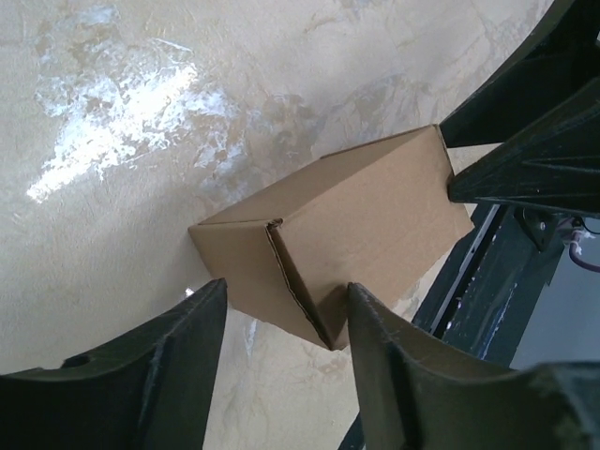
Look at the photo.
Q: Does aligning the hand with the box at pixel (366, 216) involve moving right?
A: Yes.
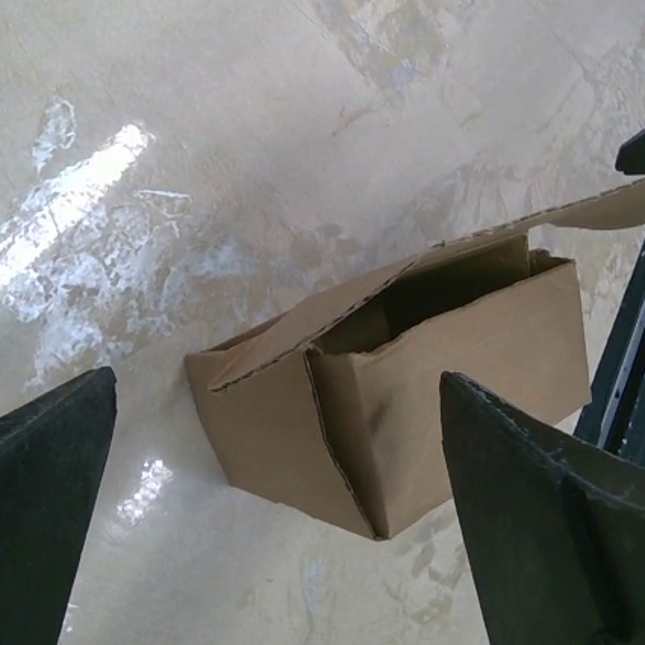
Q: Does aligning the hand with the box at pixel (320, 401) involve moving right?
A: Yes.
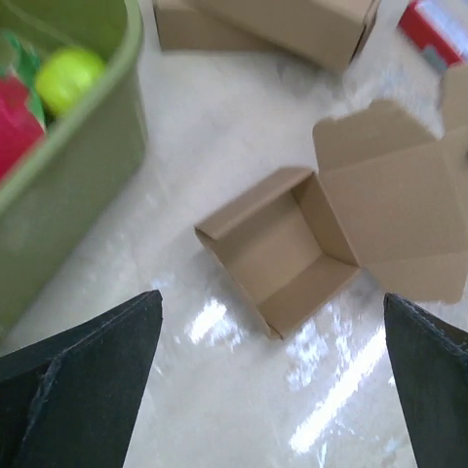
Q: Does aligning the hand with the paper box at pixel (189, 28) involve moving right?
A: No.
